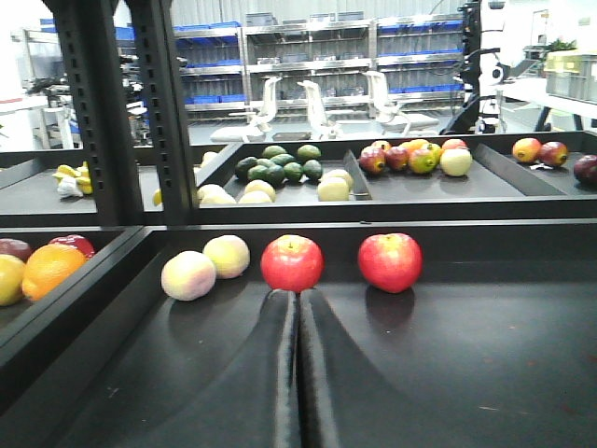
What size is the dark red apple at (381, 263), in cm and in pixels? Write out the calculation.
Actual size ≈ 9.6 cm
Opposite edges: (358, 263), (422, 263)
Size in the image = 422 - 358 = 64 px
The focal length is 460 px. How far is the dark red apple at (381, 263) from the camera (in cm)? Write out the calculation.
Depth = focal length × actual size / size in the image = 460 × 9.6 / 64 = 69.0 cm
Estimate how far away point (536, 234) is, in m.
0.79
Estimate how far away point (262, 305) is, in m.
0.71
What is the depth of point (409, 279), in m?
0.70
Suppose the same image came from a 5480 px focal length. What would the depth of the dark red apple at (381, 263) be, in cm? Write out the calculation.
Depth = focal length × actual size / size in the image = 5480 × 9.6 / 64 = 822.0 cm
